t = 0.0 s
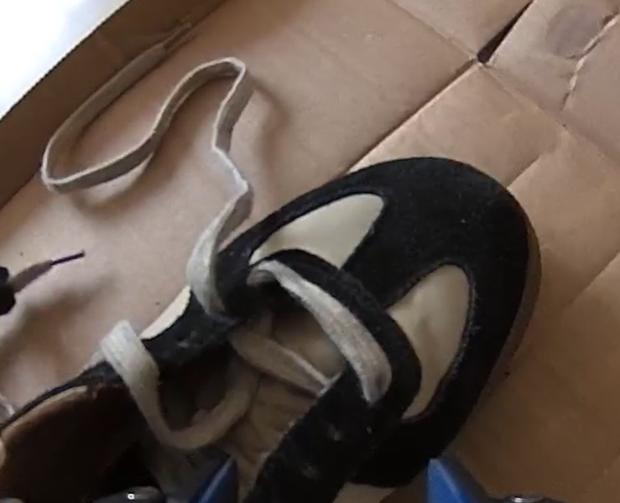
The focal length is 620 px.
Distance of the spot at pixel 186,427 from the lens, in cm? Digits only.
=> 16.3
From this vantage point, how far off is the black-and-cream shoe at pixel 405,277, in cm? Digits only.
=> 18.2
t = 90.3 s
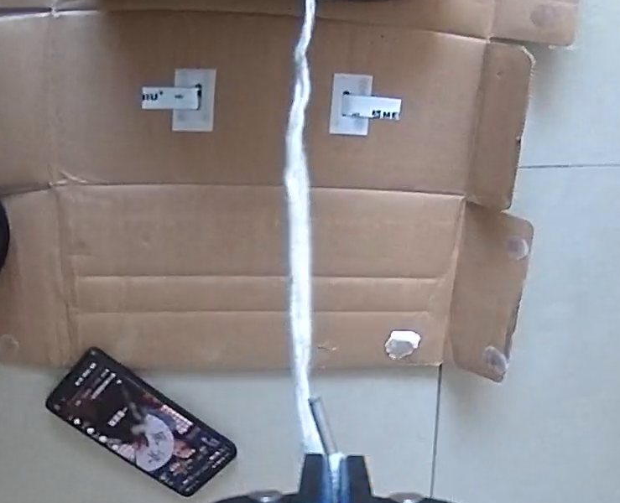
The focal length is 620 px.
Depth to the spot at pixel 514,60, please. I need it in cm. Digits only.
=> 42.1
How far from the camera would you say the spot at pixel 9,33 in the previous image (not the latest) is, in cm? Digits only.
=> 36.4
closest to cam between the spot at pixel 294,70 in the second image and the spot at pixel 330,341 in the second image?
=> spot at pixel 294,70 in the second image
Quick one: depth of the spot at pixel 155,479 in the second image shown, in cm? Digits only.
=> 54.5
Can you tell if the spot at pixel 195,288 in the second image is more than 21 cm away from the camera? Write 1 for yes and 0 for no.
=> 1
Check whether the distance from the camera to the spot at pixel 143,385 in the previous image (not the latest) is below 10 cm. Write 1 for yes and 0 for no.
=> 0
